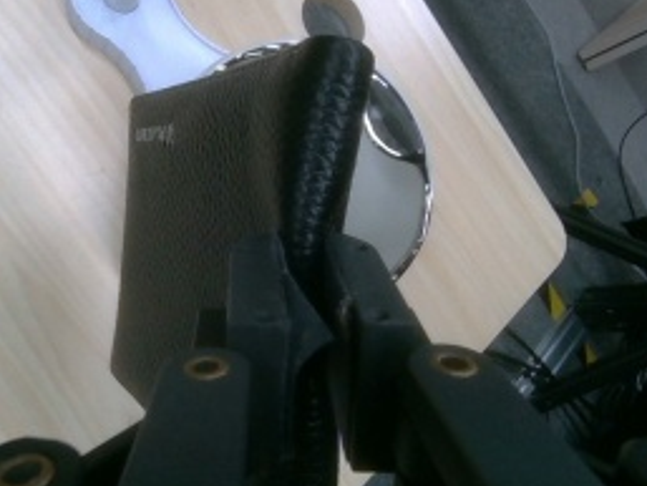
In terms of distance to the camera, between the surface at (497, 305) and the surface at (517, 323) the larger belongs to the surface at (517, 323).
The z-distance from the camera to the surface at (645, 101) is 172.0 centimeters.
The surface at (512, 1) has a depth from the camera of 151.4 centimeters.
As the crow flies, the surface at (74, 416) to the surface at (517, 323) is 120.7 centimeters.
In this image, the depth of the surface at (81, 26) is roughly 28.9 centimeters.
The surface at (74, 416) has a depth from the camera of 26.4 centimeters.
